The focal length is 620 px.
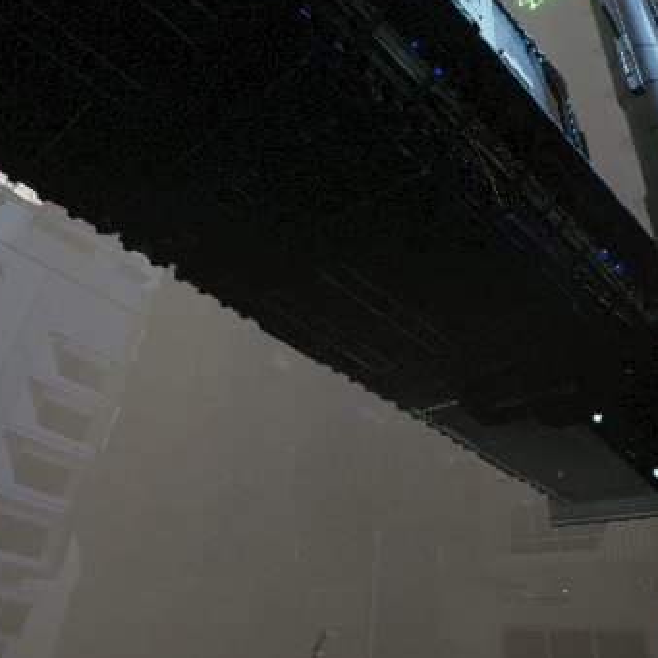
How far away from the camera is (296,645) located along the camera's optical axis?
47317 mm

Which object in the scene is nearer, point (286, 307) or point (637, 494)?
point (286, 307)

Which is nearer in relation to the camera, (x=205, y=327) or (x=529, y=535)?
(x=529, y=535)

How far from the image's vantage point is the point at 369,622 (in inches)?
1722

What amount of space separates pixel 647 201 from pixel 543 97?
52157mm

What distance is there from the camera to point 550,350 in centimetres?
938

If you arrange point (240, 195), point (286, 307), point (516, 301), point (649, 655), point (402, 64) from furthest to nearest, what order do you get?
point (649, 655)
point (286, 307)
point (516, 301)
point (240, 195)
point (402, 64)

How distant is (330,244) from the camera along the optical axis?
785 centimetres

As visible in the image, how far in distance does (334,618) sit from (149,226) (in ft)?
144

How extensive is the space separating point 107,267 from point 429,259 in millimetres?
76586

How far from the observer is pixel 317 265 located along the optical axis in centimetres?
827

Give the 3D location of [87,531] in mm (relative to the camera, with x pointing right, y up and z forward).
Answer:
(-26787, -21850, 70931)

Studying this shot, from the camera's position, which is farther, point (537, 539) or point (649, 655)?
point (537, 539)

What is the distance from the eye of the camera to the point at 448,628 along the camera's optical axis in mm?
45067

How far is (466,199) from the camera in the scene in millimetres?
6965

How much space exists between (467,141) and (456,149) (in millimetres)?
170

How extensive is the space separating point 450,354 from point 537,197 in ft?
10.8

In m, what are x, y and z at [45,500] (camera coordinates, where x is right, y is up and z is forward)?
(-29.43, -17.27, 65.78)

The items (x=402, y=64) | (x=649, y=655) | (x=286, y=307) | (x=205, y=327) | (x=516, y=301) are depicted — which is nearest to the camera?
(x=402, y=64)

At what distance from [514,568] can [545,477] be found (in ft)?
88.7

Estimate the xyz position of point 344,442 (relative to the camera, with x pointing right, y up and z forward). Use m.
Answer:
(1.11, -8.29, 48.49)

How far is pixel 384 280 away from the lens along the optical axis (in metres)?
8.41

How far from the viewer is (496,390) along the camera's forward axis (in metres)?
9.79
